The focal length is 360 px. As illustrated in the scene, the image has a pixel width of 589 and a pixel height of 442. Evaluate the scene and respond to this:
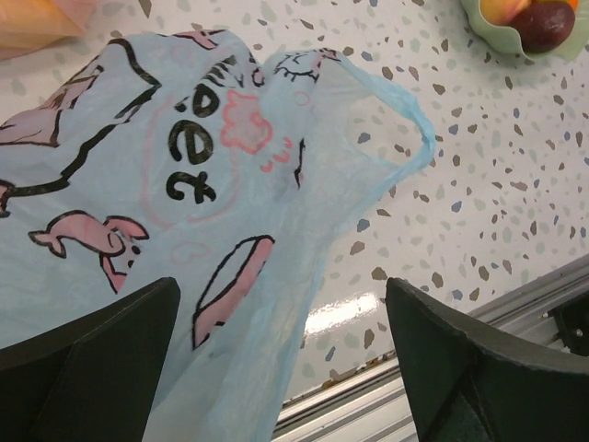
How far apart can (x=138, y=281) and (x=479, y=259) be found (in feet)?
1.280

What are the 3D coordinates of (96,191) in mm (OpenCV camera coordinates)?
(-117, -18, 204)

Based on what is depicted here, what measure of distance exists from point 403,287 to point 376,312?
0.271m

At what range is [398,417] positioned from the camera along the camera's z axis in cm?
37.4

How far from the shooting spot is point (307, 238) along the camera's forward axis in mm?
358

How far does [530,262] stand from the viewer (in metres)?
0.467

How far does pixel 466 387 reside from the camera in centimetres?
8.3

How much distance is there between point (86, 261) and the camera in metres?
0.209

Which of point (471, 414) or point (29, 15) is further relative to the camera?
point (29, 15)

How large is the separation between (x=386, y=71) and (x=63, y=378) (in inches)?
17.88

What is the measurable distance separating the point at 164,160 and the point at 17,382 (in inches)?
6.59

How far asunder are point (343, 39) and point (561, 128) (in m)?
0.361

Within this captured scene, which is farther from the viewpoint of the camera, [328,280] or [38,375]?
[328,280]

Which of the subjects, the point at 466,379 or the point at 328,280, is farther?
the point at 328,280

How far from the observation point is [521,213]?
0.476 meters

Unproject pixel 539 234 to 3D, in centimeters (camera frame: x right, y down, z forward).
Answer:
(32.4, 1.4, 48.0)

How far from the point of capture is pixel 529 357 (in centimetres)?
6.8

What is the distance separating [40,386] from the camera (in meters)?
0.070

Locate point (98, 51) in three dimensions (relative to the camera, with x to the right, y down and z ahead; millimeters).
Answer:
(-192, -164, 337)

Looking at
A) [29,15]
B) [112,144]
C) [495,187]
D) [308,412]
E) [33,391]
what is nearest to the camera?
[33,391]

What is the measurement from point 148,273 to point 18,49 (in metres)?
0.248

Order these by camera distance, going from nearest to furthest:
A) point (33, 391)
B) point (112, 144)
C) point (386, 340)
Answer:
point (33, 391) → point (112, 144) → point (386, 340)

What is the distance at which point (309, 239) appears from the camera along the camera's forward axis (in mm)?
359
